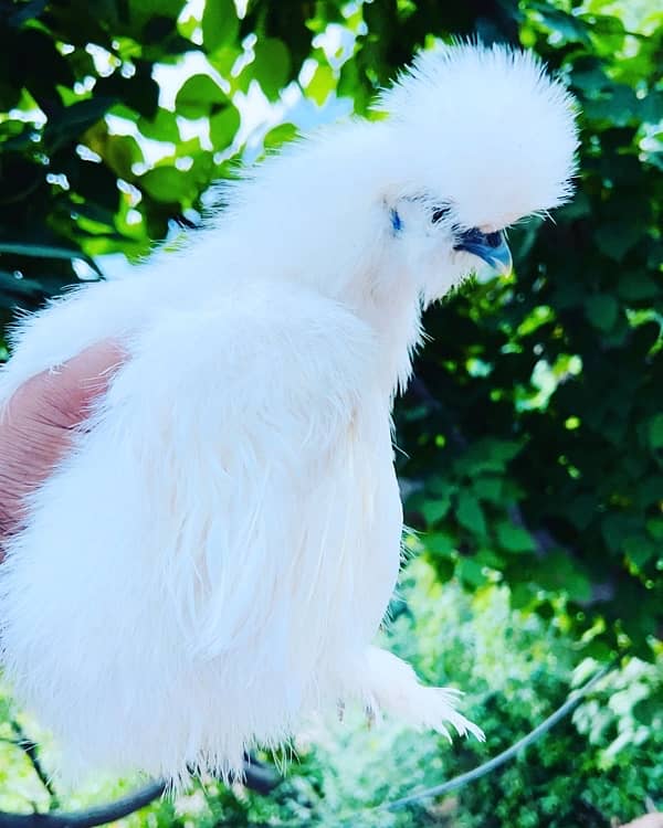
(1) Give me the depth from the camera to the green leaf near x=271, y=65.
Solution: Roughly 35.3 in.
